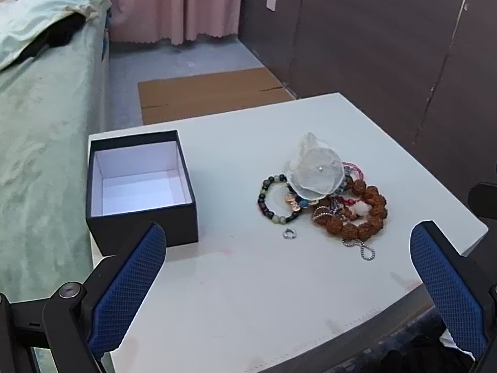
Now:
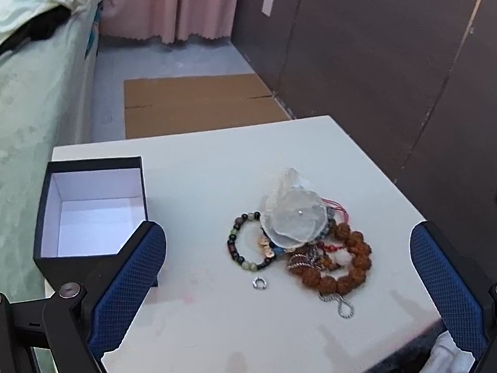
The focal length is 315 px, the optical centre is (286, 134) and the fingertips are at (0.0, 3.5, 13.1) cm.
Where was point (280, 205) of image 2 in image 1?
[303, 163]
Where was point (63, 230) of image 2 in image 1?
[106, 202]
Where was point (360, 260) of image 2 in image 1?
[377, 210]
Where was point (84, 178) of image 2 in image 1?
[124, 155]
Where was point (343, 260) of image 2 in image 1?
[362, 211]
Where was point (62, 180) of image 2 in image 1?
[103, 158]
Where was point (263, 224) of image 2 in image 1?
[289, 181]
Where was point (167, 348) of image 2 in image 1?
[210, 295]
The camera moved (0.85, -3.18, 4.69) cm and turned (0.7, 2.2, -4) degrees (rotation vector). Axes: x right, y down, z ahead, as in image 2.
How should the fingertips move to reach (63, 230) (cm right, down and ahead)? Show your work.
In image 1: (106, 202)
Lens distortion: too large to triangulate
Depth by eye: about 25.0 cm
Right of the camera: about -22.6 cm
Down from the camera: about 9.7 cm
Offset = (right, down, depth) - fingertips = (-22.6, 9.7, 25.0) - (0.0, 3.5, 13.1) = (-22.6, 6.2, 11.9) cm
If I closed now, would that point be between the fingertips? no
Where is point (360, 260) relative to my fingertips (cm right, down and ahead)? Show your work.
In image 1: (377, 210)
Lens distortion: too large to triangulate
Depth by eye: about 29.9 cm
Right of the camera: about 7.7 cm
Down from the camera: about 12.9 cm
Offset = (right, down, depth) - fingertips = (7.7, 12.9, 29.9) - (0.0, 3.5, 13.1) = (7.7, 9.4, 16.8) cm
If I closed now, would that point be between the fingertips? no
